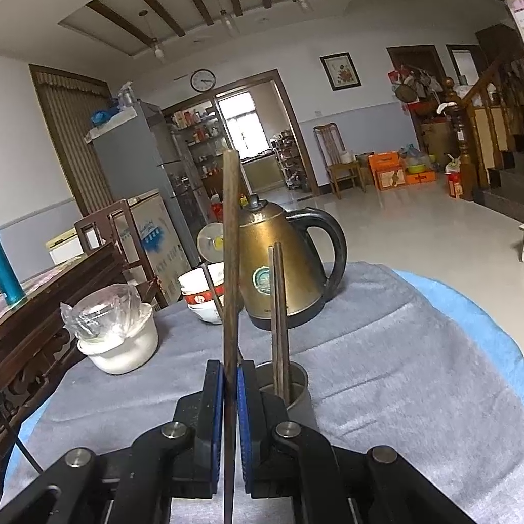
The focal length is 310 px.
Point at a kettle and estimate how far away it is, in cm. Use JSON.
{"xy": [265, 223], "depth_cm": 51.2}
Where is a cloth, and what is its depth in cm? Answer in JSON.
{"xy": [397, 376], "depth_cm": 35.2}
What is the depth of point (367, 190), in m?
3.747
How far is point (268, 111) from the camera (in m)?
4.211
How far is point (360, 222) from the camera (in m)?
2.765
